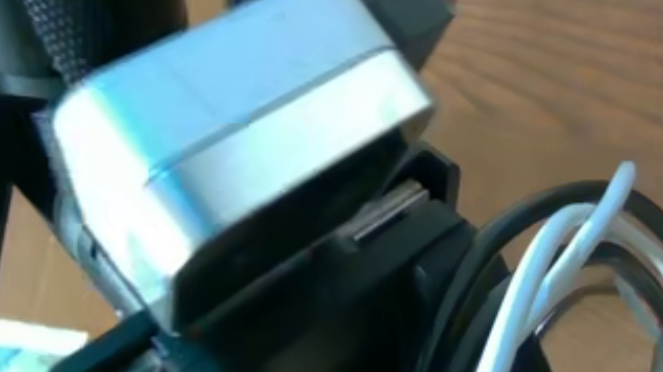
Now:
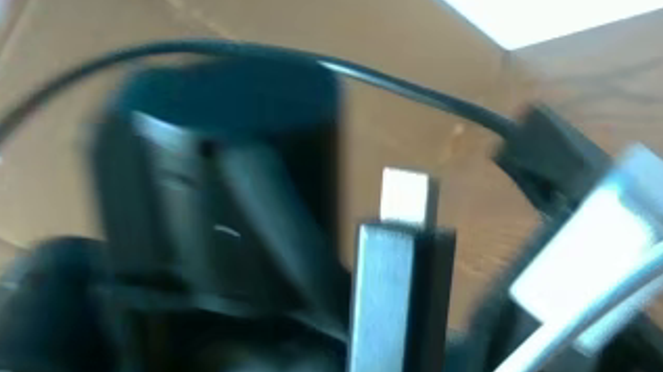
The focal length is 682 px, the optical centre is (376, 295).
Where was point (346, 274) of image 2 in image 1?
moved
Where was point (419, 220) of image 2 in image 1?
moved
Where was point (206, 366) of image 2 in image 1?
moved
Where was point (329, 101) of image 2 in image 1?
moved
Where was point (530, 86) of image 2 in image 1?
out of view
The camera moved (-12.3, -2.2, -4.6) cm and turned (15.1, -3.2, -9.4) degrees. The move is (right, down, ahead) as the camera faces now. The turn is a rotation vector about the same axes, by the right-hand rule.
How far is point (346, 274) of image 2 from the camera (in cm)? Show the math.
In image 1: it moved, so can't triangulate
Depth ~ 20.8 cm
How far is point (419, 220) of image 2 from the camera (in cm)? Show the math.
In image 1: it moved, so can't triangulate
Depth ~ 9.7 cm
